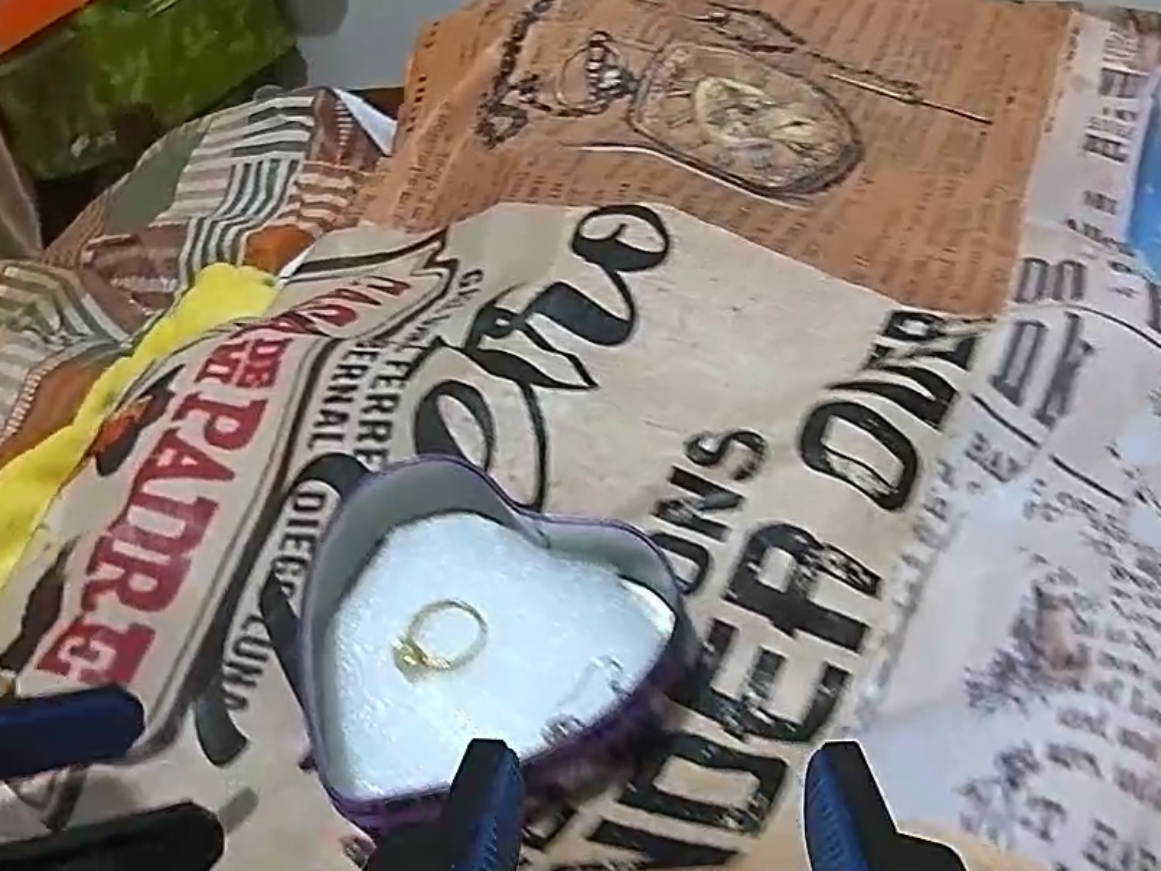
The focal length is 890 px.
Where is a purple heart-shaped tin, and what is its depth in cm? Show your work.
Pixel: (348, 547)
Endpoints: (293, 673), (669, 567)
Apparent size = √((669 - 293)² + (673 - 567)²) = 391 px
Physical size ≈ 10.0 cm
Depth = focal length × physical size / apparent size = 890 × 10.0 / 391 = 22.8 cm
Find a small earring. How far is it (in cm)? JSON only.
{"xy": [602, 672], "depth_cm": 22.1}
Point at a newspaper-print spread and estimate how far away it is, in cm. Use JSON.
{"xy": [969, 403], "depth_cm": 27.7}
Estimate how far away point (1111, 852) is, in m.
0.179
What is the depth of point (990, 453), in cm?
27.9
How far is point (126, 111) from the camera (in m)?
0.964
